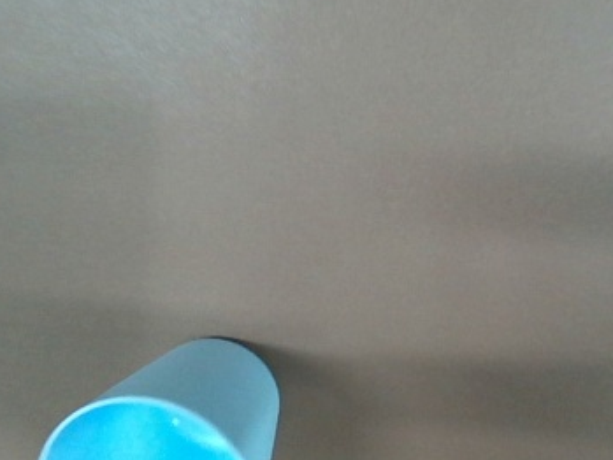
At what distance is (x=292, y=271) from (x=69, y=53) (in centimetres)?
12.1

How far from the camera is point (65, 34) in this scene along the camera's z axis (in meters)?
0.279

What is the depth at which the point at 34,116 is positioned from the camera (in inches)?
11.34

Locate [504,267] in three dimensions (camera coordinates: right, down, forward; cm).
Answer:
(8.2, 1.6, 27.5)

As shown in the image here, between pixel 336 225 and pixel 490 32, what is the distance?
0.095 m

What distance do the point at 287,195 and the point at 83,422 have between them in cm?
11.4

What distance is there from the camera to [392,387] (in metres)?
0.292

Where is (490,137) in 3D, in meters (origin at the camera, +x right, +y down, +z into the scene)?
(0.073, -0.036, 0.265)

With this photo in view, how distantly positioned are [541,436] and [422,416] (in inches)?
2.14

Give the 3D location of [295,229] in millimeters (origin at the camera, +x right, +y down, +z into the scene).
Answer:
(-4, 0, 283)

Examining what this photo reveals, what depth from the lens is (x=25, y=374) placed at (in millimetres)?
314

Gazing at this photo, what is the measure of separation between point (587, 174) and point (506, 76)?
5.1 centimetres

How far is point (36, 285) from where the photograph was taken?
0.997ft

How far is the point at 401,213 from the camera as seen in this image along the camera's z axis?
27.6 centimetres

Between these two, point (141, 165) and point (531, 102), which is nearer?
point (531, 102)

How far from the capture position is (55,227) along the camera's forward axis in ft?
0.974

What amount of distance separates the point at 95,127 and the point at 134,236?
0.046 m

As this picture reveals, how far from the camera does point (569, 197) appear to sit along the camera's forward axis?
0.871ft

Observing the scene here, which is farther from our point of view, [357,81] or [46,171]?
[46,171]

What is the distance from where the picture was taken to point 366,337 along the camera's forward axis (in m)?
0.289
